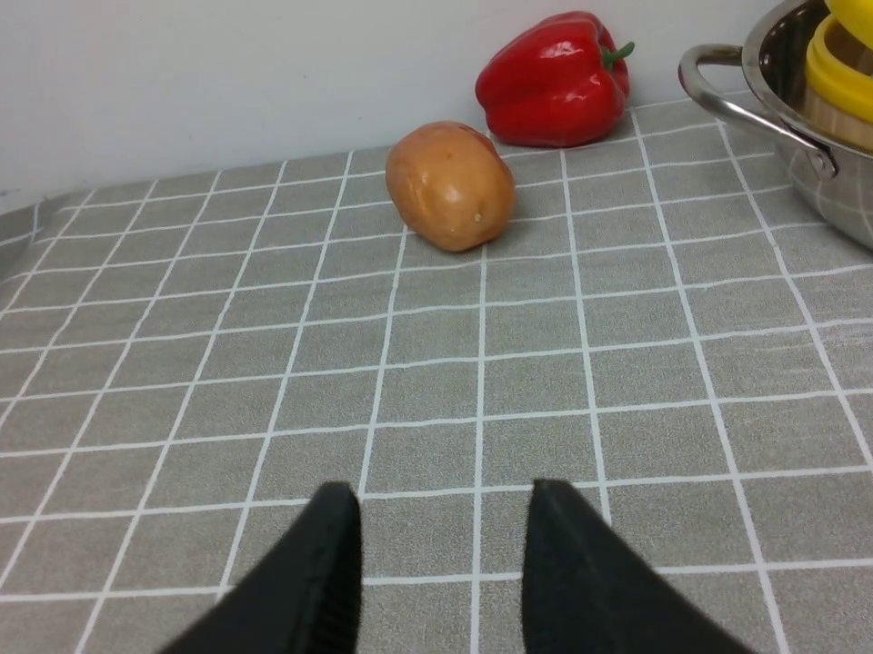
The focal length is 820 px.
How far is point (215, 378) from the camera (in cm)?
39.8
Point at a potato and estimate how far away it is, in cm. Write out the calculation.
Location: (450, 185)
Opposite edges: (420, 128), (482, 244)
Apparent size = sqrt((482 - 420)^2 + (244 - 128)^2) = 132 px
Physical size: about 7.0 cm
Distance from the camera = focal length * physical size / apparent size = 820 * 7.0 / 132 = 43.5 cm
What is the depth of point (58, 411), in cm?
39.9
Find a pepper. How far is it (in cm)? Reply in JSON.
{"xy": [554, 80], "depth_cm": 47.2}
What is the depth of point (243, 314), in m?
0.43
